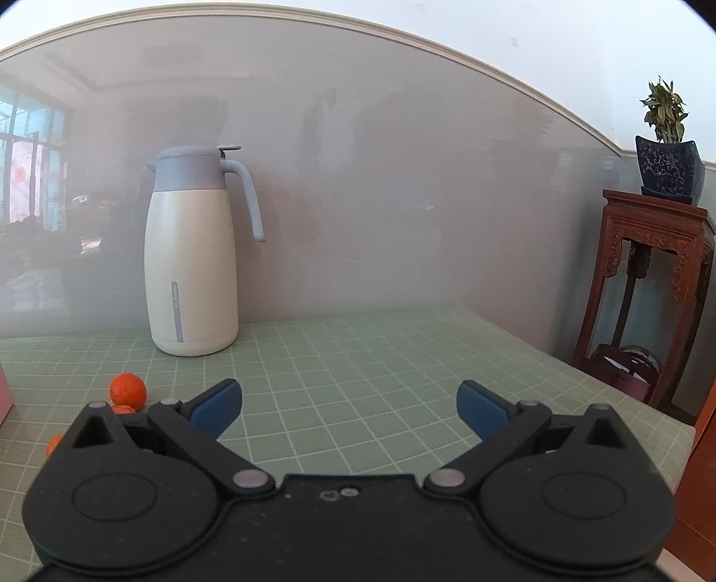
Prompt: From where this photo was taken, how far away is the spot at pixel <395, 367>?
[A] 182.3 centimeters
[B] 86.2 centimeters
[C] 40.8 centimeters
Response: [C]

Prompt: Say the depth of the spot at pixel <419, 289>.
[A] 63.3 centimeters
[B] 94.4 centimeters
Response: [A]

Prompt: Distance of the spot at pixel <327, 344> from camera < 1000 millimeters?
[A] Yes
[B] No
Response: [A]

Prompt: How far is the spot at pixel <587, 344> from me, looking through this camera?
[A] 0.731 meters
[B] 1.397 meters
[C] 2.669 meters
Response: [A]

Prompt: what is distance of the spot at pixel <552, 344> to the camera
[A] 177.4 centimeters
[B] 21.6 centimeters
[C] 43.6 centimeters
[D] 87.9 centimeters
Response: [D]

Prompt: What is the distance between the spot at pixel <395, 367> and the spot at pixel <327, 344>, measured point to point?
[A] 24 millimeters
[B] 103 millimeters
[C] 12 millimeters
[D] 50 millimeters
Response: [B]

